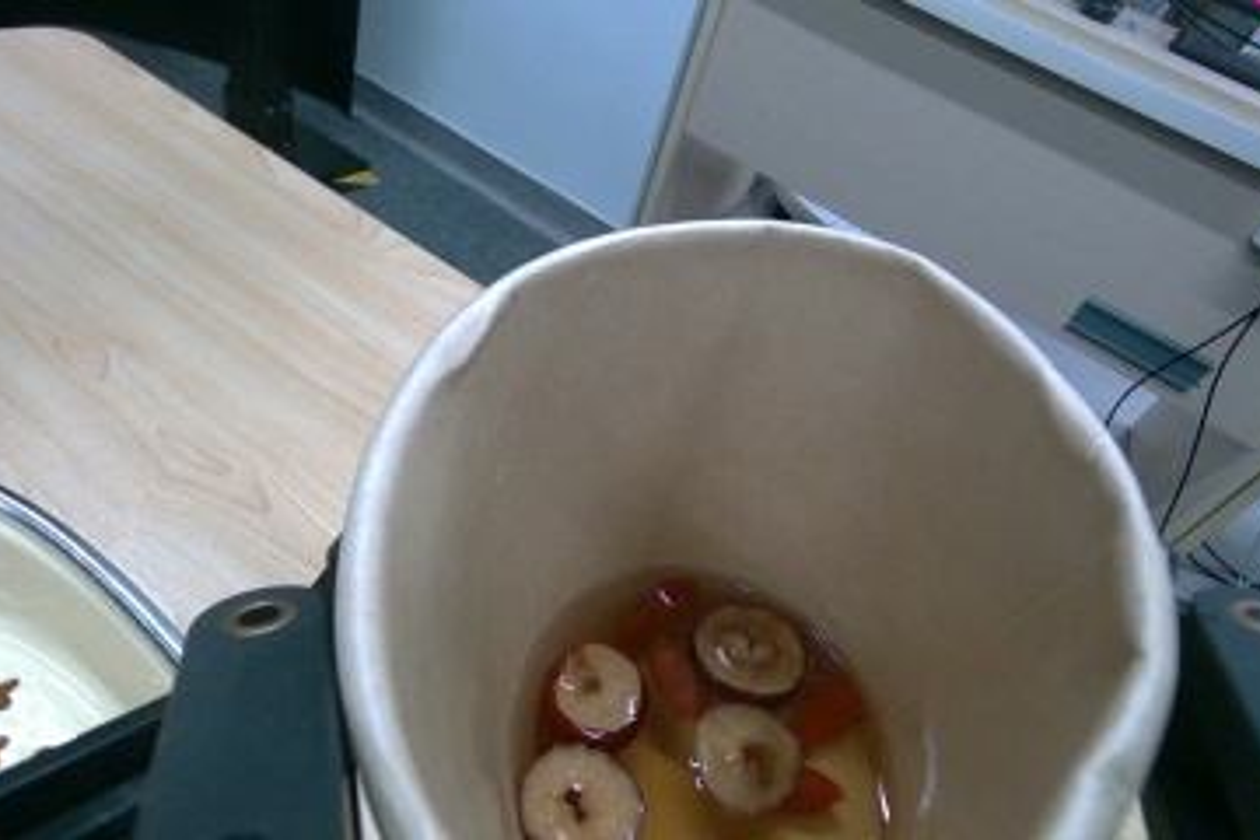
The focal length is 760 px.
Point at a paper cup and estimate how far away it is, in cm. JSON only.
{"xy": [750, 421], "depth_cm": 12.0}
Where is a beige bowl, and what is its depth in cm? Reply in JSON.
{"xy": [19, 582], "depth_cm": 13.9}
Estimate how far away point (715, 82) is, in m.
1.359
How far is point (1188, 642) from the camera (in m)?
0.064
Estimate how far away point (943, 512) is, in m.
0.097
